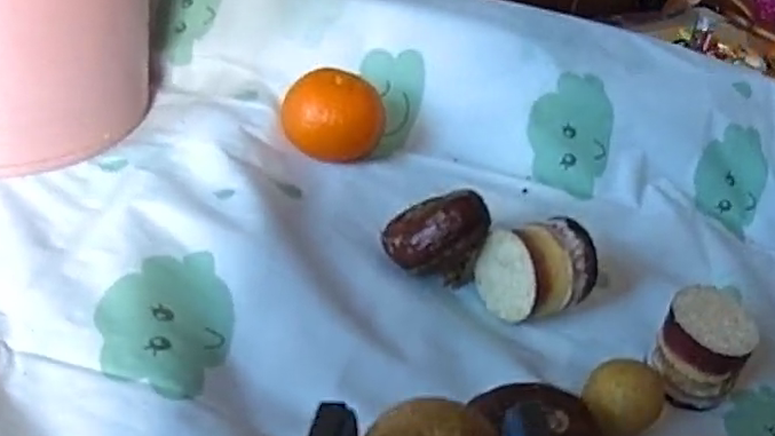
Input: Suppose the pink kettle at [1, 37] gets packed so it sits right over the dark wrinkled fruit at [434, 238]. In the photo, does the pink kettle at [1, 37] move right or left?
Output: right
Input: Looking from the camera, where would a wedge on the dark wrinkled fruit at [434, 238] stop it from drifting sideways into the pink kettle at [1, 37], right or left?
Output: left
